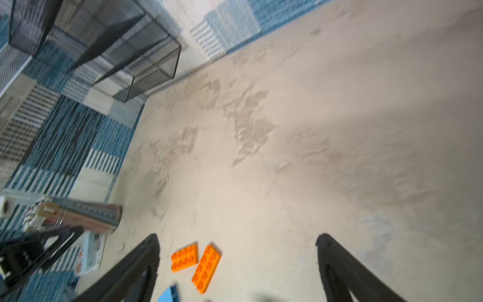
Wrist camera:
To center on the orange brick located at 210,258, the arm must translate left.
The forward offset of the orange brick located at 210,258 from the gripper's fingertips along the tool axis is 5.0 in.
